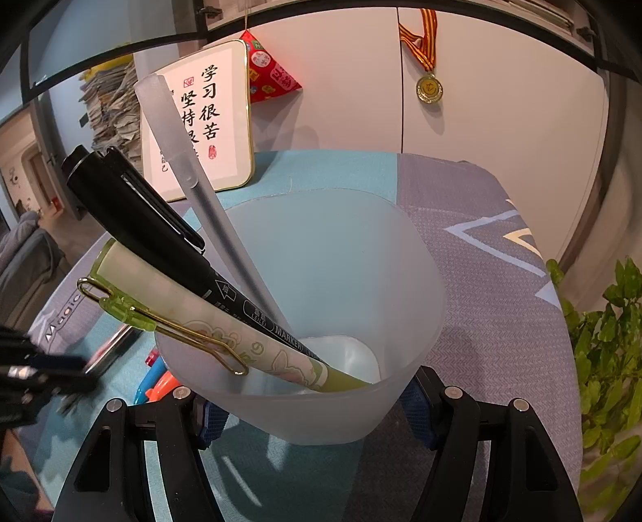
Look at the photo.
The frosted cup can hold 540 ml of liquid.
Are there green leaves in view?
Yes, on the right
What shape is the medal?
Round
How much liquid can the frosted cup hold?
540 ml
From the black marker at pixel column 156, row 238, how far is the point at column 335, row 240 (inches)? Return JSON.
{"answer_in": 2.8}
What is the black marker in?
A translucent plastic cup
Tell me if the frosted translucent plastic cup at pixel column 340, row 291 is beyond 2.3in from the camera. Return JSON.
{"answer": true}
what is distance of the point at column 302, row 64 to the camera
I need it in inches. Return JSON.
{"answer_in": 17.6}
